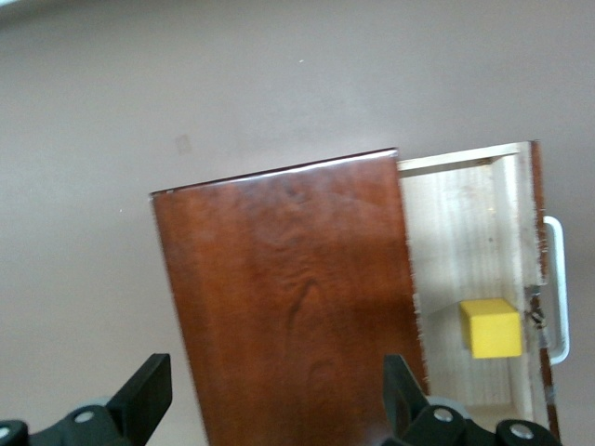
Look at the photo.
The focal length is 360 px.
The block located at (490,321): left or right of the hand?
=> Easy: right.
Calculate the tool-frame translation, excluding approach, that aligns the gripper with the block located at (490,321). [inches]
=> Move the gripper 8.3in right and 2.2in down.
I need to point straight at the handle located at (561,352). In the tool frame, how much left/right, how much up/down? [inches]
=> The gripper should go 11.8in right and 3.8in down.
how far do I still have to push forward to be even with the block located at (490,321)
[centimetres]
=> 21.1cm more.
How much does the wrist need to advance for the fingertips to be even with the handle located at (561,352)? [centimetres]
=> About 22.4cm, forward only.
